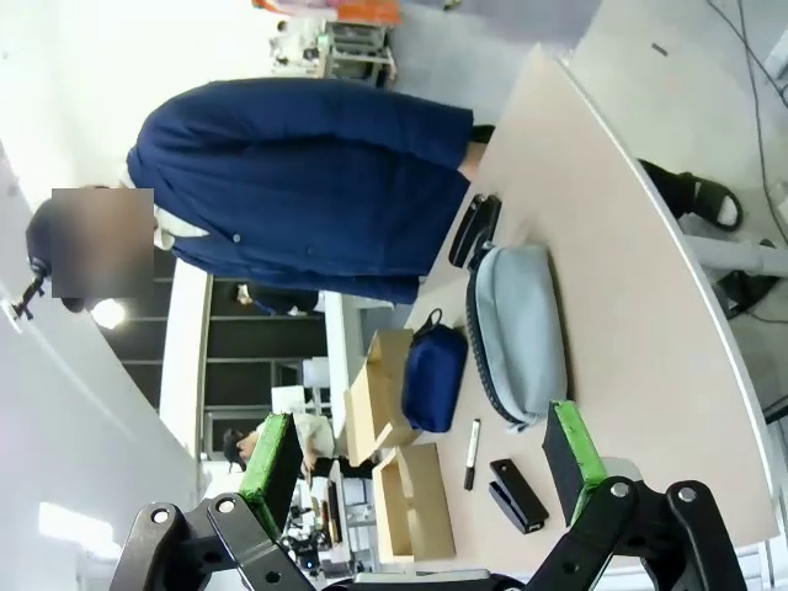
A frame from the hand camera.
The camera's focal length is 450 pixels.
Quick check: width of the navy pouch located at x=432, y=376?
roughly 10.1 centimeters

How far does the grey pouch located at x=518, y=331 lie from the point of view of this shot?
I'd say 50.4 centimeters.

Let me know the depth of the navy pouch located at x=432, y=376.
78.1 centimeters or so.

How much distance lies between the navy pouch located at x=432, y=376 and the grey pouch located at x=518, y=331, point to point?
Roughly 30.3 centimeters.

